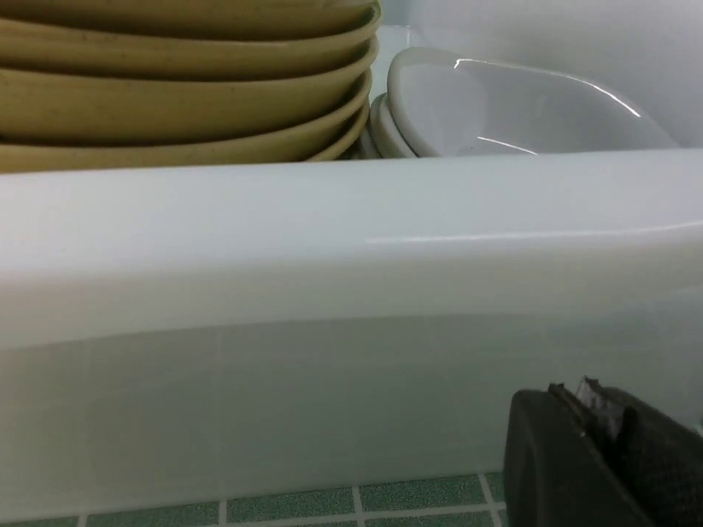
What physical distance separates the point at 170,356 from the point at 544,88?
217 millimetres

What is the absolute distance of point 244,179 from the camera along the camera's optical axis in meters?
0.136

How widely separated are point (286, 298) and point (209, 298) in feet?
0.050

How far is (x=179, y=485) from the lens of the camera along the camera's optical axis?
0.671ft

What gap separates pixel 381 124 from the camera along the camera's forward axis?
0.215 m

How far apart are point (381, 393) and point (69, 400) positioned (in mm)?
78

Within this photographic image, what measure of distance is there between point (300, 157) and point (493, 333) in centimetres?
7.4

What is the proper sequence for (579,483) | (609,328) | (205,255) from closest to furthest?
1. (579,483)
2. (205,255)
3. (609,328)

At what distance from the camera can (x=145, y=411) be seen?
0.540 feet

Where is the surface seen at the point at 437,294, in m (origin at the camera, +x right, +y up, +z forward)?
(0.018, -0.006, 0.137)

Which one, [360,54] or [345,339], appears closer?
[345,339]

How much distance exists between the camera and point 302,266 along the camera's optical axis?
0.128 m

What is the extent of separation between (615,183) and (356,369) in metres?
0.073

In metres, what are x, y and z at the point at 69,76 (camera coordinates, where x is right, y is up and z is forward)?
(-0.059, 0.039, 0.138)

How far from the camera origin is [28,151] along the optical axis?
144 millimetres

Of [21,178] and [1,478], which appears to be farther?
[1,478]

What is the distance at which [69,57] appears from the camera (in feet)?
0.452

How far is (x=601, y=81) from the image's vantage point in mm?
332

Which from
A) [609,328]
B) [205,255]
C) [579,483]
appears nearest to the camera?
[579,483]

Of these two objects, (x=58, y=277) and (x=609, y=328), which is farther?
(x=609, y=328)

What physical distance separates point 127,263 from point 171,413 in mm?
61

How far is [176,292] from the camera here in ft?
0.408

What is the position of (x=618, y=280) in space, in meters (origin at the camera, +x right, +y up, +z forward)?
(0.057, -0.004, 0.145)
